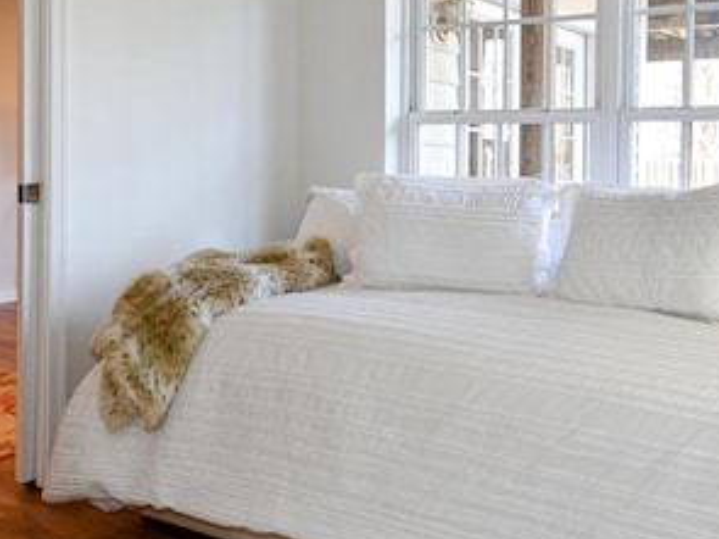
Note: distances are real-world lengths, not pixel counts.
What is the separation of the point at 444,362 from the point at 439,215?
86cm

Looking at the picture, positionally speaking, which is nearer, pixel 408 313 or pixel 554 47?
pixel 408 313

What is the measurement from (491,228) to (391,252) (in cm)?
33

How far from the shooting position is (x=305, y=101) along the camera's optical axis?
3816 millimetres

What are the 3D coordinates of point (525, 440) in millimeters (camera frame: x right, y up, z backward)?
(335, -342, -1711)

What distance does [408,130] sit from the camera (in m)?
3.62

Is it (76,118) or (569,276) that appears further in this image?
(76,118)

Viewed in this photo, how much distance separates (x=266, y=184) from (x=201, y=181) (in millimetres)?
364

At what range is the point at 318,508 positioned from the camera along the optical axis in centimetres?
201

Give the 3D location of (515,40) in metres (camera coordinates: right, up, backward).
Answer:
(0.62, 0.91, -3.30)

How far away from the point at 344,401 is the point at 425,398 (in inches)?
8.5

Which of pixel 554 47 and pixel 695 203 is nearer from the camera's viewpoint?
pixel 695 203

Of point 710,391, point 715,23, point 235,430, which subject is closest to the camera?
point 710,391

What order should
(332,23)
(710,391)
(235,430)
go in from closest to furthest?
(710,391) < (235,430) < (332,23)

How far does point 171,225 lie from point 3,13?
384 cm

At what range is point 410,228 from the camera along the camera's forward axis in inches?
106

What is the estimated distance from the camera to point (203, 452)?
7.34ft

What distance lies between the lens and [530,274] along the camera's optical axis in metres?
2.52

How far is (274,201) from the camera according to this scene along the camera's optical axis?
3793mm

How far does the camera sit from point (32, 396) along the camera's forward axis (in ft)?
9.99

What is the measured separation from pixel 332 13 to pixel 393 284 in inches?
60.7

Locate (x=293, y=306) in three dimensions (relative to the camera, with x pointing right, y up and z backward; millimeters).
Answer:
(-171, -97, -2392)

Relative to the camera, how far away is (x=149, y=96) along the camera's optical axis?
3.23 meters
